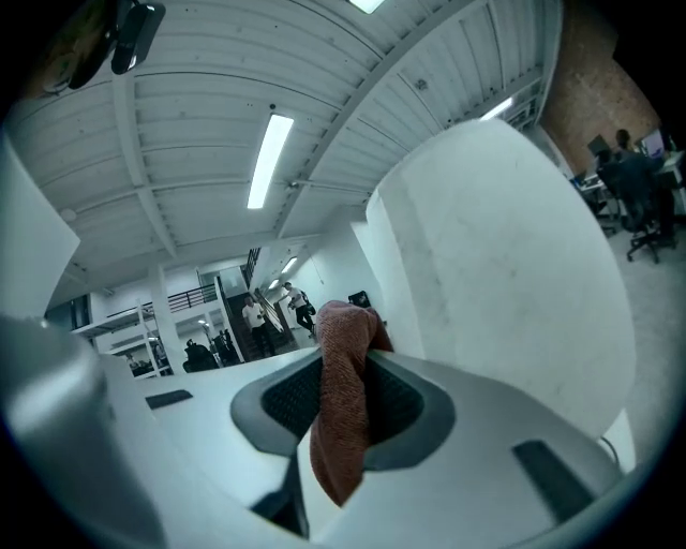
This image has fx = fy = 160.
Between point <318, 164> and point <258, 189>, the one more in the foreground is point <258, 189>.
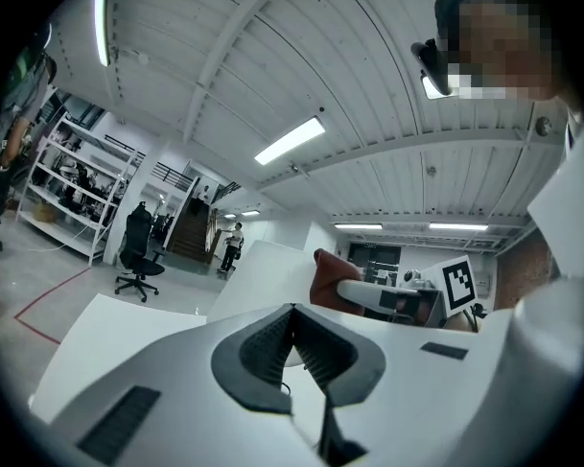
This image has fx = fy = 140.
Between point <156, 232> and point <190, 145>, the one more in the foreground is point <190, 145>.
